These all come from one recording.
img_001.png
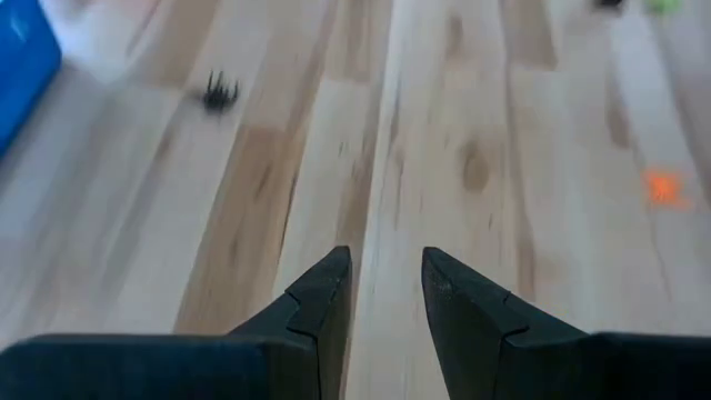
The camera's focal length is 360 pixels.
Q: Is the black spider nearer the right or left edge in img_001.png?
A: left
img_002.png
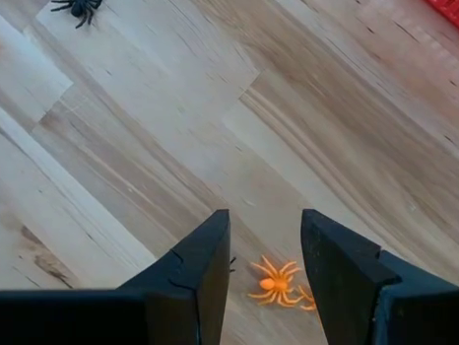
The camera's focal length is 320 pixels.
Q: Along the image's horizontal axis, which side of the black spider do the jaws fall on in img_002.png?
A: right
